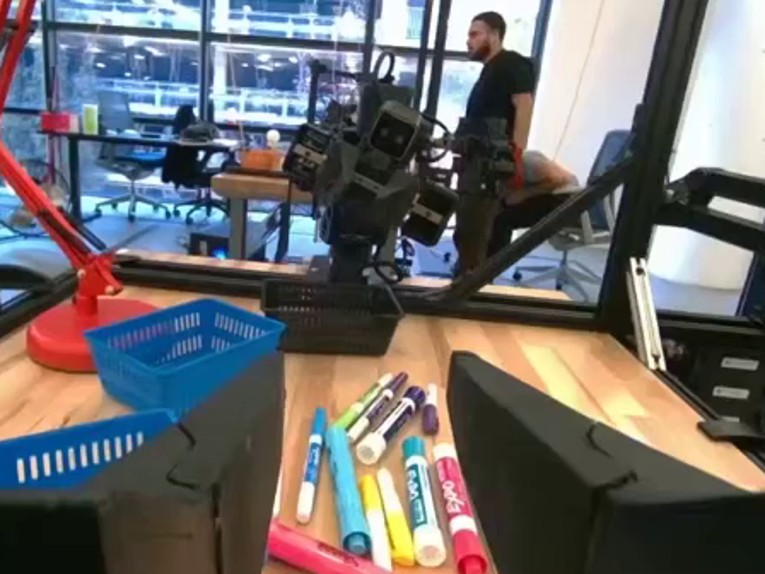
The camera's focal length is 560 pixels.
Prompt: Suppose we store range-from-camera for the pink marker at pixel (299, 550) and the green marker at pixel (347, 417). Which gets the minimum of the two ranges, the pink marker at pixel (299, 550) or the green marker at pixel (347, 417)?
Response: the pink marker

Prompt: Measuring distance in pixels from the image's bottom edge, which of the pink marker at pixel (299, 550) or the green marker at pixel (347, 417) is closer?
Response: the pink marker

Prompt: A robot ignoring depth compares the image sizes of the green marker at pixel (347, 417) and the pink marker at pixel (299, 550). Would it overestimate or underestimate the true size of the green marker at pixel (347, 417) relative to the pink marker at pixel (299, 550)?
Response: underestimate

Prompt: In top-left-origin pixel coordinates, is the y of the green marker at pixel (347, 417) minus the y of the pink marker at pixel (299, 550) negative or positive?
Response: negative

